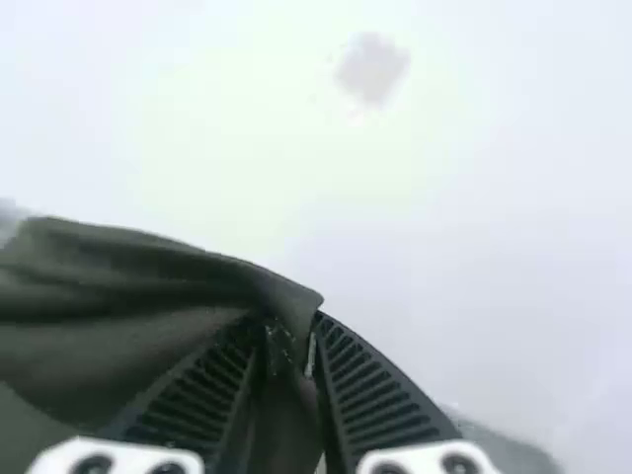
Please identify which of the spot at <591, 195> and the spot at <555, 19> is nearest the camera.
The spot at <555, 19>
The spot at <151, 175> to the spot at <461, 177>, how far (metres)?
About 0.374m
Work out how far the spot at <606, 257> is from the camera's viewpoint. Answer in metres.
About 0.534m
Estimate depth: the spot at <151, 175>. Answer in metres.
About 0.553m
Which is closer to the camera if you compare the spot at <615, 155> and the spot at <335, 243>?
The spot at <615, 155>
